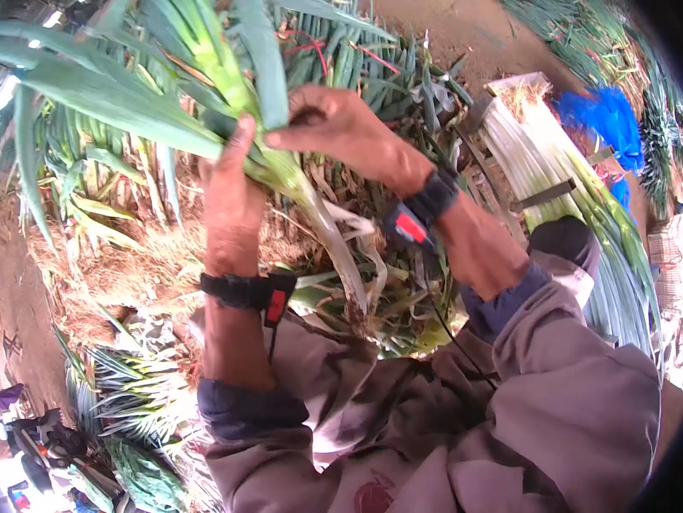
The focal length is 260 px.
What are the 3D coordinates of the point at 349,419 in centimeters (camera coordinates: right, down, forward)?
(2.0, 26.4, 37.0)

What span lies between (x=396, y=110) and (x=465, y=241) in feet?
2.047

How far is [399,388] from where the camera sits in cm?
39.4

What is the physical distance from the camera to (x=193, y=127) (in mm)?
203

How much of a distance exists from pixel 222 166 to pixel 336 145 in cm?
11.4

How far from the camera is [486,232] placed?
0.257 m

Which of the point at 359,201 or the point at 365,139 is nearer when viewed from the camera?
the point at 365,139

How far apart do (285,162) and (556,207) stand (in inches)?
23.66

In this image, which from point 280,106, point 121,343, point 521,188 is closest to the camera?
point 280,106

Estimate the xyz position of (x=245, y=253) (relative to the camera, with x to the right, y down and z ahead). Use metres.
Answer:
(-0.105, -0.004, 0.275)

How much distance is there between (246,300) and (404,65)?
3.121 ft

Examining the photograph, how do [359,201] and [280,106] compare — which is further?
[359,201]

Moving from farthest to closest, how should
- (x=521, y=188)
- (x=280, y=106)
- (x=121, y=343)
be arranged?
1. (x=121, y=343)
2. (x=521, y=188)
3. (x=280, y=106)

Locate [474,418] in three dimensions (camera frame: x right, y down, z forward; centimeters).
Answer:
(20.2, 23.4, 29.6)

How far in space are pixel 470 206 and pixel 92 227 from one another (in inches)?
29.53

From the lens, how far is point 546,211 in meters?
0.487

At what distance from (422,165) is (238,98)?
19.5 cm

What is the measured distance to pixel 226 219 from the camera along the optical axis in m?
0.249

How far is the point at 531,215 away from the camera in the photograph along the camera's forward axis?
556 millimetres

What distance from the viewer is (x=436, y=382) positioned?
0.387 m

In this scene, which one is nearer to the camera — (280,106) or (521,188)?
(280,106)

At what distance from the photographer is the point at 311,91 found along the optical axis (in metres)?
0.222

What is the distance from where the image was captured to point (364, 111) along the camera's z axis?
0.228m
